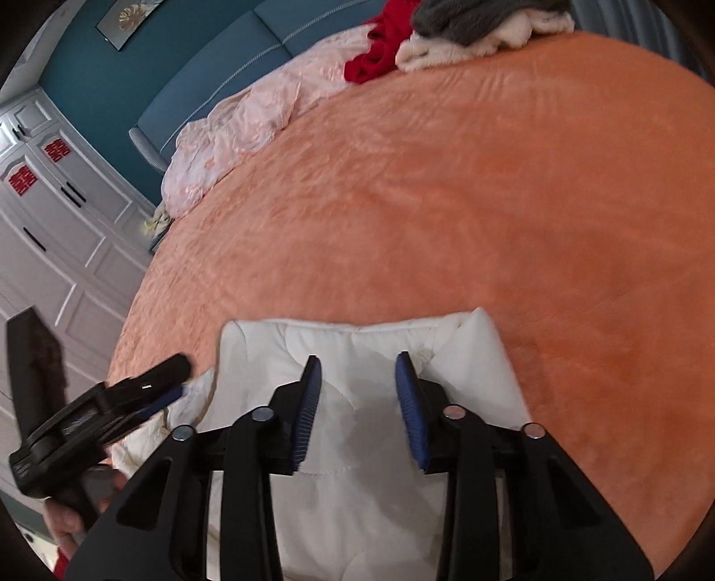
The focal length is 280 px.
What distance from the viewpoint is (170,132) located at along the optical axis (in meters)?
1.038

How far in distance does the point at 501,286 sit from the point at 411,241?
7.6cm

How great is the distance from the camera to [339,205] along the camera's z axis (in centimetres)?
27.3

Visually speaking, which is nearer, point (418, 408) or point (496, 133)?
point (418, 408)

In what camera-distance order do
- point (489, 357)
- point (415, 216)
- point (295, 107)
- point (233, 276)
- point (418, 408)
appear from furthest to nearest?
point (295, 107), point (233, 276), point (415, 216), point (489, 357), point (418, 408)

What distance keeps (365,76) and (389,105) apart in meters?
0.403

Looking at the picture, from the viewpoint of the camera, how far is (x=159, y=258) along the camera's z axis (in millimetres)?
789

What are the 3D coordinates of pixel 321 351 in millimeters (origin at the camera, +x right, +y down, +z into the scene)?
(-21, 35, 158)

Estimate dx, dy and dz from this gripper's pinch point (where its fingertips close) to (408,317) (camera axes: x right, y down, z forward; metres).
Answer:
(0.028, -0.022, 0.031)

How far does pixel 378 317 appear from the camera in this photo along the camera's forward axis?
0.563 feet

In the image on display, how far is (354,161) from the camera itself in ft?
1.050

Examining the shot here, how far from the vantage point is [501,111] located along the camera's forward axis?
0.229 meters

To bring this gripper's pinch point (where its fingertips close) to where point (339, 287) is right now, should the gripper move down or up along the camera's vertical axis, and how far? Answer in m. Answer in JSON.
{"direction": "up", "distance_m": 0.041}

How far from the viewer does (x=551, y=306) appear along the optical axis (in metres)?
0.116

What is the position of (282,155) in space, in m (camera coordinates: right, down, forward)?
(-0.173, -0.312, 0.553)

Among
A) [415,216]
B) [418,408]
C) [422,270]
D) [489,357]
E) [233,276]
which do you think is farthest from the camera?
[233,276]

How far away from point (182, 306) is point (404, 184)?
38.1 centimetres

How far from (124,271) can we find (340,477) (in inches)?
70.15

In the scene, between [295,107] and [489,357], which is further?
[295,107]

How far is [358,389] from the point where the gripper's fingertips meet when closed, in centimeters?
1.6

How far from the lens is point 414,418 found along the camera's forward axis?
0.080 m

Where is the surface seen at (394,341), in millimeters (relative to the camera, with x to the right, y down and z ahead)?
(19, 26, 144)

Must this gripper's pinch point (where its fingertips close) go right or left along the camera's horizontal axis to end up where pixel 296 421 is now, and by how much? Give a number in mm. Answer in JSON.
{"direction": "left", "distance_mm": 20}

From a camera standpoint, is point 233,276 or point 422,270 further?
point 233,276

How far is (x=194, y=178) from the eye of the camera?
2.938ft

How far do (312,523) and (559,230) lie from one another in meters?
0.216

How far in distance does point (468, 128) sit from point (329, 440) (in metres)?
0.307
